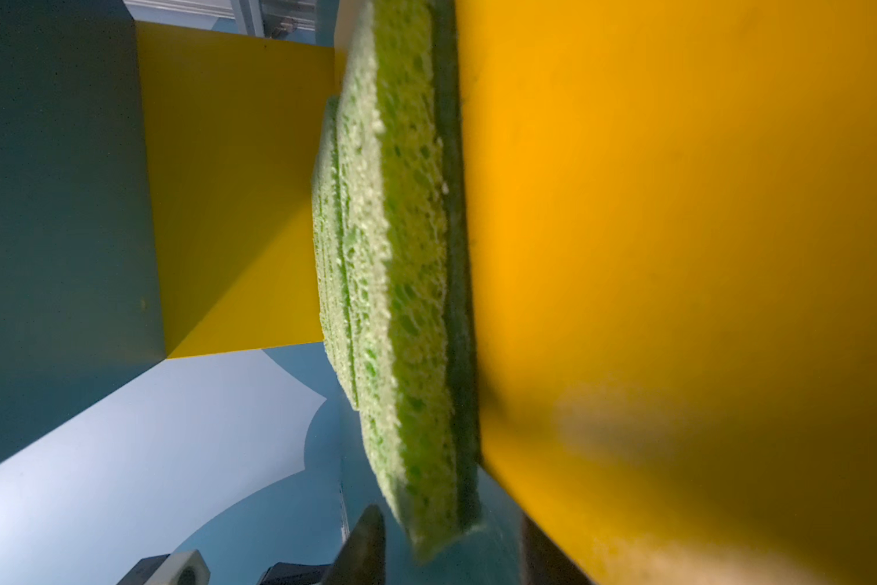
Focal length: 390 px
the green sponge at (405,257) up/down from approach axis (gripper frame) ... 6.0 centimetres up
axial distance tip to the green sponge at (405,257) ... 1.1 centimetres
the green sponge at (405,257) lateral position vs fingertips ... 0.7 centimetres to the left
